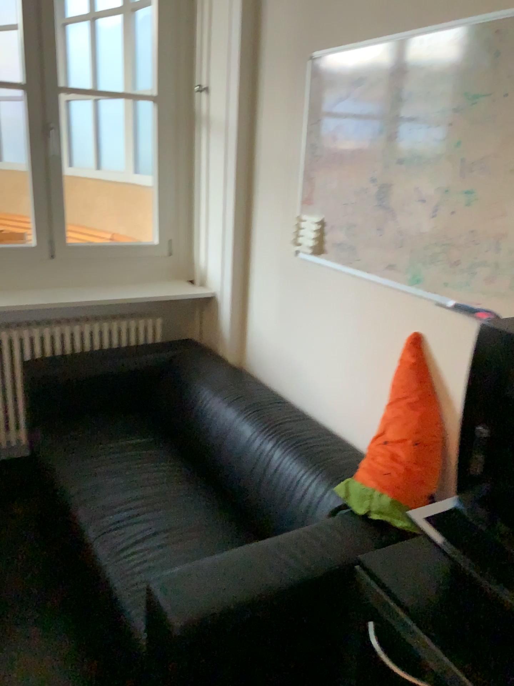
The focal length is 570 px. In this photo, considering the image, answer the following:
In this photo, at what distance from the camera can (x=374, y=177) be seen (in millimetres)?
1769

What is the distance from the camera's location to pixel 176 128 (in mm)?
3316

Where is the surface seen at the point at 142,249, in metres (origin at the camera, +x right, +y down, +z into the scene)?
(-0.62, -0.47, 3.08)

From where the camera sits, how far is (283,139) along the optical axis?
2.26 meters

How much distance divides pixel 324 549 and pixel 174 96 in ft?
9.06

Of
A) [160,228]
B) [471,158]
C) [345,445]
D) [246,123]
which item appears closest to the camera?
[471,158]

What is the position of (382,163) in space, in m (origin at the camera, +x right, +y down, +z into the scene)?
(0.39, -0.52, 1.73)

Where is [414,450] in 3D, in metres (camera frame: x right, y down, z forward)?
(0.43, 0.31, 1.55)

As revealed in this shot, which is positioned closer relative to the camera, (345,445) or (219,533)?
(219,533)

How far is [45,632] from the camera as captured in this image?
6.27 feet

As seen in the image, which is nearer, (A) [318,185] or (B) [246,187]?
(A) [318,185]

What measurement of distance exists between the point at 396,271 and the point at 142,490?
1.15m

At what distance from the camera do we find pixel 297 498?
1835 mm

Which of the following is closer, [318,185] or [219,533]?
[219,533]

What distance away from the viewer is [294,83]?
2.16 metres

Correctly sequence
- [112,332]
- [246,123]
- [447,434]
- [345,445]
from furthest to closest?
[112,332] > [246,123] > [345,445] > [447,434]

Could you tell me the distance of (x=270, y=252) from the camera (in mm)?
2449

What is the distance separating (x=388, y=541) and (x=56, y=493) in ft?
5.65

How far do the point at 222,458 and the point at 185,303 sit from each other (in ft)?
3.65

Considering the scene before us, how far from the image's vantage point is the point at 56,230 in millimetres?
2799

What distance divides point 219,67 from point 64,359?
1.54 meters

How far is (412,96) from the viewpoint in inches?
62.9

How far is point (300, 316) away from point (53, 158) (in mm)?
1410
